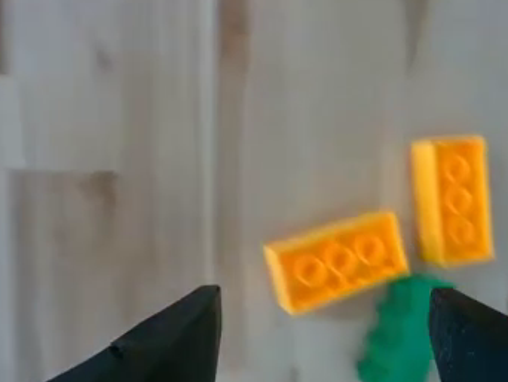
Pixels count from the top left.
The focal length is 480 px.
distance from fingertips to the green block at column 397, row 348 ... 14.3 centimeters
